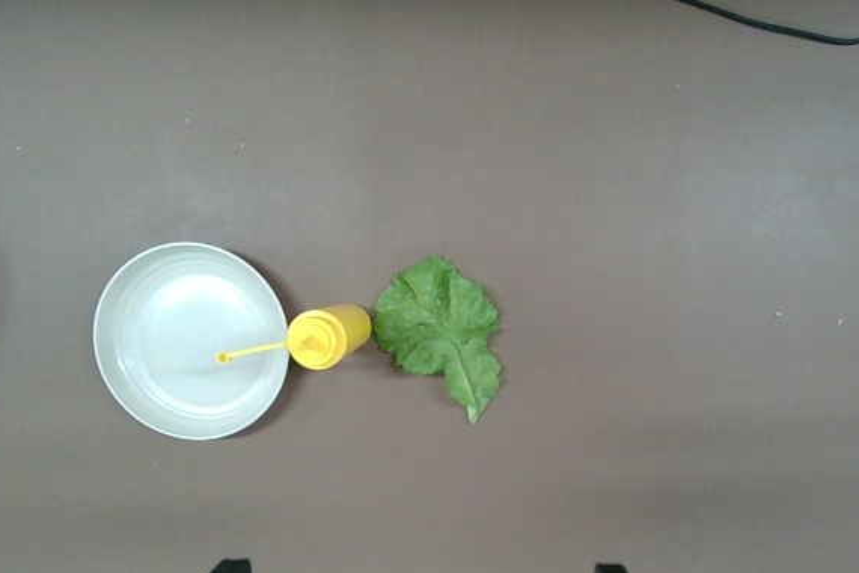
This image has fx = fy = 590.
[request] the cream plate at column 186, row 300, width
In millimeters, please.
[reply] Something like 174 mm.
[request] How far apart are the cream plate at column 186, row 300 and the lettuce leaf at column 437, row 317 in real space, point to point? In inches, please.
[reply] 10.2 in or so.
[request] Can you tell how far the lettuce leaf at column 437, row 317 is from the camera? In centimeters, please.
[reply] 58.7 cm.
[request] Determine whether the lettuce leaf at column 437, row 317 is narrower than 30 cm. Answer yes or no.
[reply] Yes.
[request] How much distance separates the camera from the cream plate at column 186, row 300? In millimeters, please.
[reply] I'd say 593 mm.
